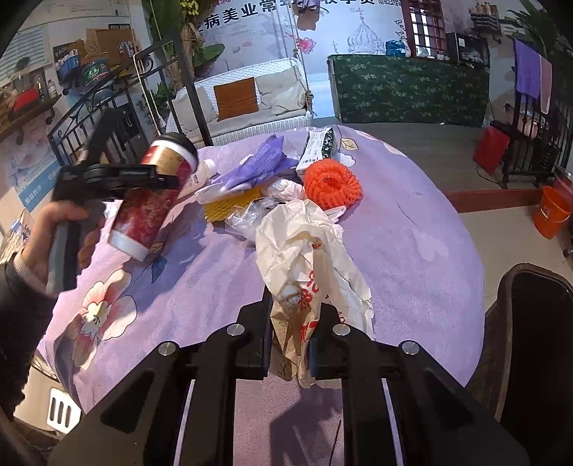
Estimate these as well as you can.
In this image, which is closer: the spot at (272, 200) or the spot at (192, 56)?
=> The spot at (272, 200) is nearer.
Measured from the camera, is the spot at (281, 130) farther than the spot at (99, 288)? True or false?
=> true
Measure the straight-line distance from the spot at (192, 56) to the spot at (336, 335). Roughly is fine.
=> About 2538 mm apart.
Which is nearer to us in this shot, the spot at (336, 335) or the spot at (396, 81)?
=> Going with the spot at (336, 335).
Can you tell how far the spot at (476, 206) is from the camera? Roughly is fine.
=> Roughly 1015 mm.
